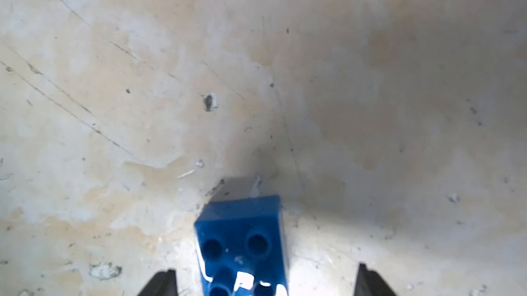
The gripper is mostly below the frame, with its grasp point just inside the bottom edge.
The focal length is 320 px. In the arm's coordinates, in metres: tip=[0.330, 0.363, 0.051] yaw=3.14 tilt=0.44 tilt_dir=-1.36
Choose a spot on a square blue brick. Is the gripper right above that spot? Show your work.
Square blue brick: pixel (237, 226)
Spot straight below the gripper: (260, 263)
Gap right in the image ≈ -0.008 m
Gap up in the image ≈ 0.012 m
Image right, in the arm's axes = (cos(yaw), sin(yaw)) = (cos(3.14), sin(3.14)) = (-1.000, 0.002)
Image up, in the arm's axes = (-sin(yaw), cos(yaw)) = (-0.002, -1.000)
Move = gap right × image right + gap up × image up = -0.008 × (-1.000, 0.002) + 0.012 × (-0.002, -1.000) = (0.008, -0.012) m
New position = tip + move = (0.330, 0.363) + (0.008, -0.012) = (0.338, 0.351) m
Length of the move = √(0.008² + (-0.012)²) = 0.014 m
Lined up (within 0.02 m)? 0.014 < 0.02, so yes
